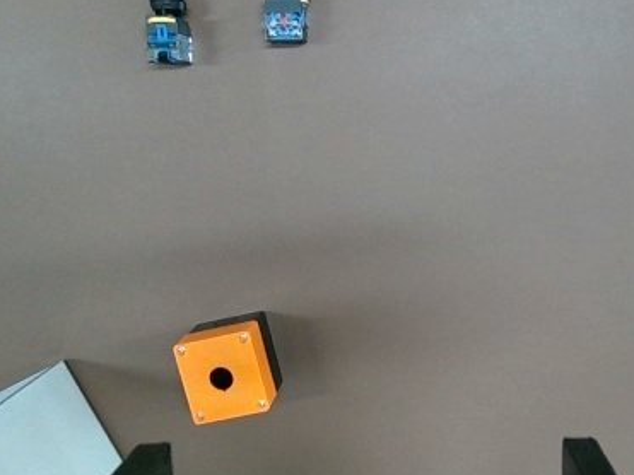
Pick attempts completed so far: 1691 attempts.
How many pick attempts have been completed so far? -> 1691 attempts
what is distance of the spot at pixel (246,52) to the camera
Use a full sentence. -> The estimated depth of the spot at pixel (246,52) from the camera is 62.3 centimetres.
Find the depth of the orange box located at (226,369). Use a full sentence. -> The camera is separated from the orange box located at (226,369) by 62.7 centimetres.
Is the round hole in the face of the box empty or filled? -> The round hole appears to be empty.
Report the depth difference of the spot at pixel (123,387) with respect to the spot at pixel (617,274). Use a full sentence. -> The camera's distance to the spot at pixel (123,387) is greater than its distance to the spot at pixel (617,274) by 10.0 centimetres.
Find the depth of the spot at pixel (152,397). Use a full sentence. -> The distance from the camera to the spot at pixel (152,397) comes out to 70.3 centimetres.
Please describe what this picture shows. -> A plain grey-brown surface is seen from above, holding an orange and black box with a round hole, part of a pale flat-sided object at the lower left, and two small blue and dark objects at the top edge, with two dark gripper tips at the bottom.
